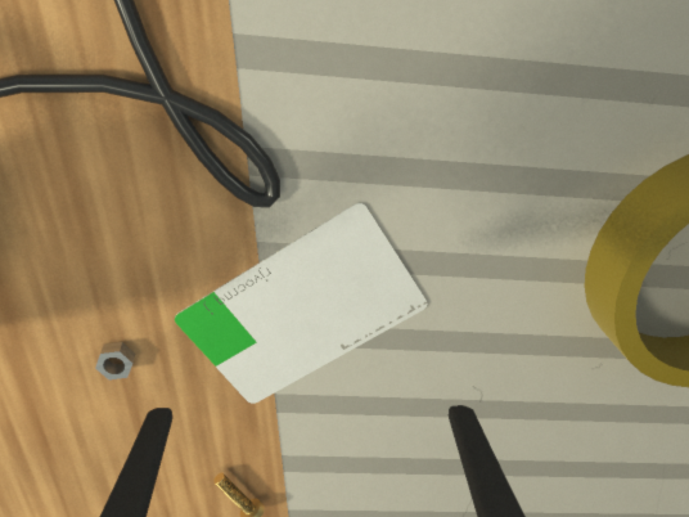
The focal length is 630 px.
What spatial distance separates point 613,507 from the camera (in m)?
0.32

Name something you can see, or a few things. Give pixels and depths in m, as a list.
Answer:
- nut (112, 368): 0.243 m
- bolt (241, 499): 0.279 m
- card (304, 305): 0.244 m

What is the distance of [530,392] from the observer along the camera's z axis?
0.28m

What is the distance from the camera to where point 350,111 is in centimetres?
21.4

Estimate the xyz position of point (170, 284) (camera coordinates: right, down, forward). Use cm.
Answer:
(-6.6, 1.0, 23.4)

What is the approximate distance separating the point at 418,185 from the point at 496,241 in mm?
39

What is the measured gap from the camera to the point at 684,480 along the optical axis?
12.58 inches

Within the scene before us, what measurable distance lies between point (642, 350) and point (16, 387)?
0.25 meters

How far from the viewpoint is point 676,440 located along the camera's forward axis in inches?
12.03

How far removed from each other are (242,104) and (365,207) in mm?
56

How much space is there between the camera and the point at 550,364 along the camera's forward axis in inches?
10.82

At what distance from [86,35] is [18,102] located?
0.104 feet

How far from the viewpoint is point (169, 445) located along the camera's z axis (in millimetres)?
269

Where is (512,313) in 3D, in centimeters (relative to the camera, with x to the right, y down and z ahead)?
(6.8, 2.2, 26.0)

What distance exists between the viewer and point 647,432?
0.30 metres
